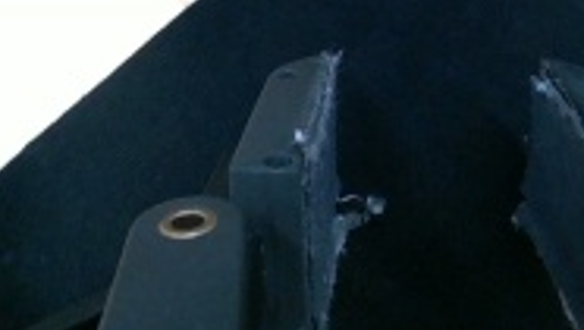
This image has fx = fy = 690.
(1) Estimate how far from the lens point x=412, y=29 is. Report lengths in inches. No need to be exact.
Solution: 4 inches.
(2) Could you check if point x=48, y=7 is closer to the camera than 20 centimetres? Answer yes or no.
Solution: yes
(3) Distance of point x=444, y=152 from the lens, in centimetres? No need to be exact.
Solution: 10 centimetres, roughly.
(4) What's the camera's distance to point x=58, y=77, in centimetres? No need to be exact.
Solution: About 12 centimetres.
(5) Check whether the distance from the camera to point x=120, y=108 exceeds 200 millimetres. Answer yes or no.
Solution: no
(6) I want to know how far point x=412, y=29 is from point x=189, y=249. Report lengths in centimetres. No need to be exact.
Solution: Straight line: 6 centimetres.
